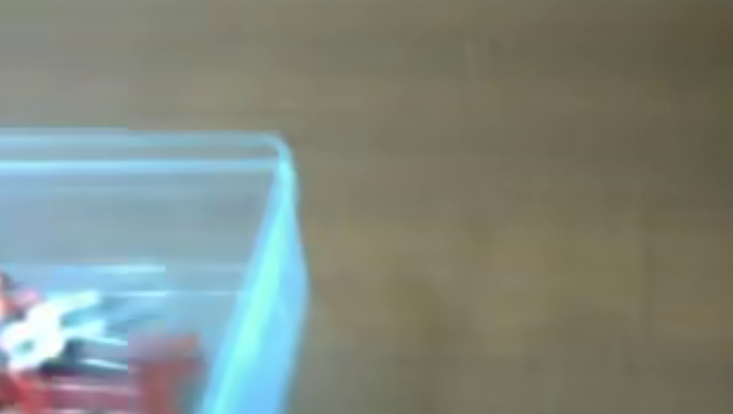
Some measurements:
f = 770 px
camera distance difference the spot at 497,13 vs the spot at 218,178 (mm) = 259
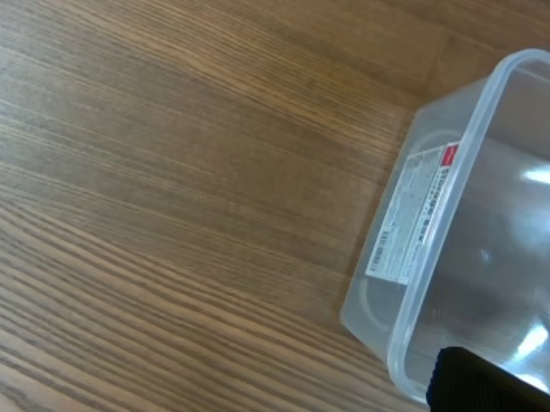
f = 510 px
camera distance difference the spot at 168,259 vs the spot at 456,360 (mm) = 226
